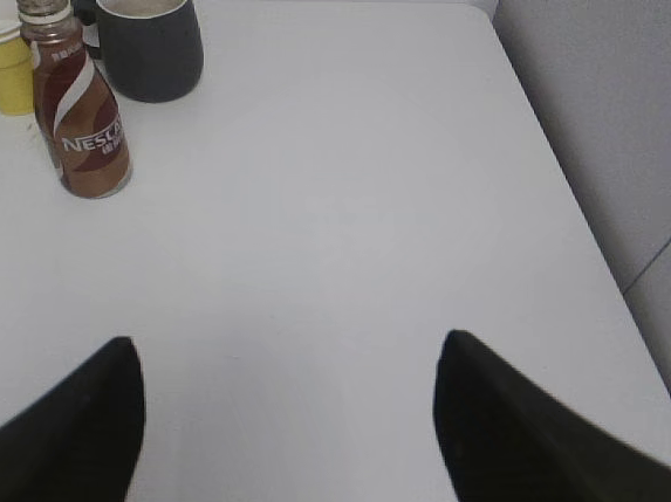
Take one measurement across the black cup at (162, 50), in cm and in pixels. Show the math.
Actual size ~ 8.6 cm
Opposite edges: (101, 50), (202, 50)
Size in the image = 202 - 101 = 101 px
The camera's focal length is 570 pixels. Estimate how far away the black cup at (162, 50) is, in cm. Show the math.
Depth = focal length * actual size / size in the image = 570 * 8.6 / 101 = 48.5 cm
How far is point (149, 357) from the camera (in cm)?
37.2
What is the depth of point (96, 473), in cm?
9.5
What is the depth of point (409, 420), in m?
0.354
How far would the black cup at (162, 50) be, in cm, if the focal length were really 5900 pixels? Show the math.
Depth = focal length * actual size / size in the image = 5900 * 8.6 / 101 = 502.4 cm
